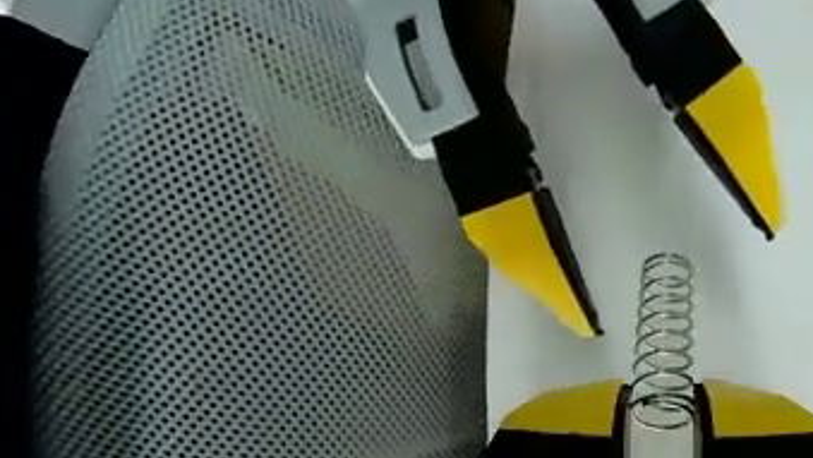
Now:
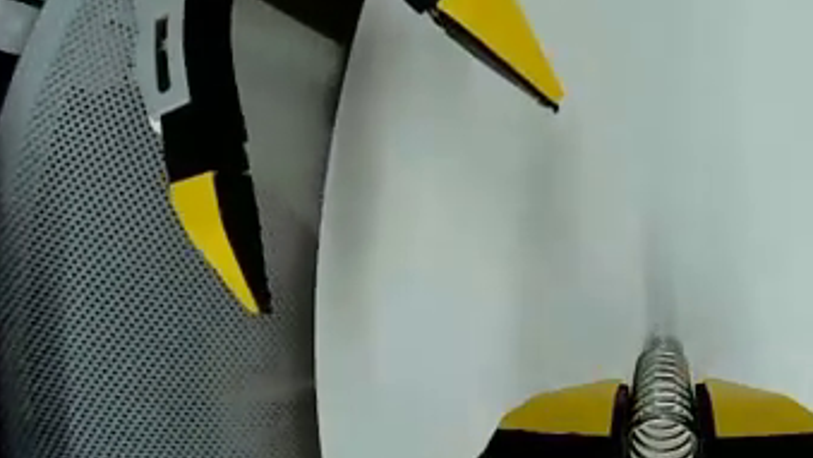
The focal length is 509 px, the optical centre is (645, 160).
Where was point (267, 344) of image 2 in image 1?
[428, 403]
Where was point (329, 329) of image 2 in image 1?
[520, 380]
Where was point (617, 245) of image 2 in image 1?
out of view
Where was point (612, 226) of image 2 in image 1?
out of view
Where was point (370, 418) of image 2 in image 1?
out of view
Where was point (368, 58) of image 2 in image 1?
[537, 84]
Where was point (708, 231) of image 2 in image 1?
out of view
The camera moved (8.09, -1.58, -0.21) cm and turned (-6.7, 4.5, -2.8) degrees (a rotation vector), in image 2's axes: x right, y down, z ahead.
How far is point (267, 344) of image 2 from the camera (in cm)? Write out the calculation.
Same point in image 1: (428, 403)
Lens distortion: too large to triangulate
Depth ≈ 19.8 cm
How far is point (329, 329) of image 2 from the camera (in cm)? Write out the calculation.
Same point in image 1: (520, 380)
Lens distortion: too large to triangulate
Depth ≈ 20.1 cm
